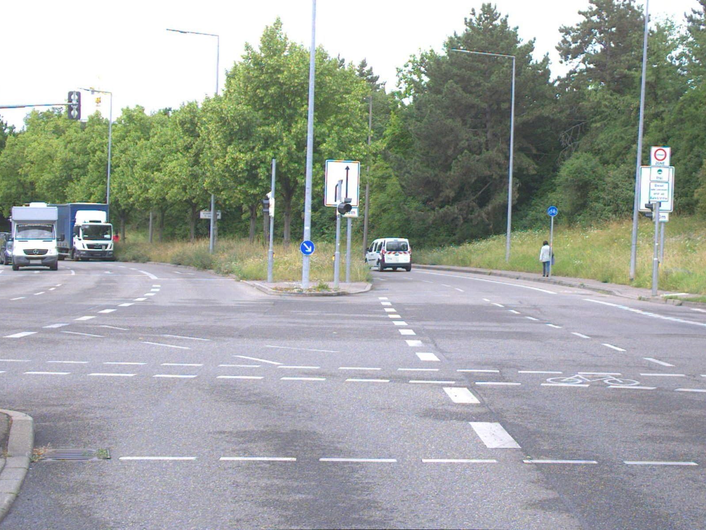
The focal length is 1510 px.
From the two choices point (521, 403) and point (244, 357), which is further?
point (244, 357)

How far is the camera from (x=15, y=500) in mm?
8539

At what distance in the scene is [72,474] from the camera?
976 cm

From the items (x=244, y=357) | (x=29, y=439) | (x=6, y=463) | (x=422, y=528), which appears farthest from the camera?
(x=244, y=357)

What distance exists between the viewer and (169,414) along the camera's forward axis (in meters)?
12.8

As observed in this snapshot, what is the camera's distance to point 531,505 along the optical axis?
8.77 meters

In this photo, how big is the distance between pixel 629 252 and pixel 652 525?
5581cm

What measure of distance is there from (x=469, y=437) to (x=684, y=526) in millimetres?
3630

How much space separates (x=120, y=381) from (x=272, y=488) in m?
6.92

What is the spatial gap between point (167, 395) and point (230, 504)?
5.85 metres

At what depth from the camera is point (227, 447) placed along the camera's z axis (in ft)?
35.7

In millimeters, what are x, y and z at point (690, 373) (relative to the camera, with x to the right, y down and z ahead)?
(4023, 1285, 17993)

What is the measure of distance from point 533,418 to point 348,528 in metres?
5.15

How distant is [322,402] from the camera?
1390cm

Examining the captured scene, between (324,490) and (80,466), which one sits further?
(80,466)

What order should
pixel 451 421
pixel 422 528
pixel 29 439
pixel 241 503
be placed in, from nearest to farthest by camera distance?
pixel 422 528 < pixel 241 503 < pixel 29 439 < pixel 451 421

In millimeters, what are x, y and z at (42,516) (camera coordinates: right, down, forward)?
(-1691, 1356, 8258)

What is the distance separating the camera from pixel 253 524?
8.07 m

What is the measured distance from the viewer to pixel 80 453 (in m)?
10.6

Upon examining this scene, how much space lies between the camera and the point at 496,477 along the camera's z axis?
32.1 ft

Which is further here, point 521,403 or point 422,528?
point 521,403

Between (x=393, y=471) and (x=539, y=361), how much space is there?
1002cm

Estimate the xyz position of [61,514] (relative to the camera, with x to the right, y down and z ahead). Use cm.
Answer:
(-159, 135, 826)
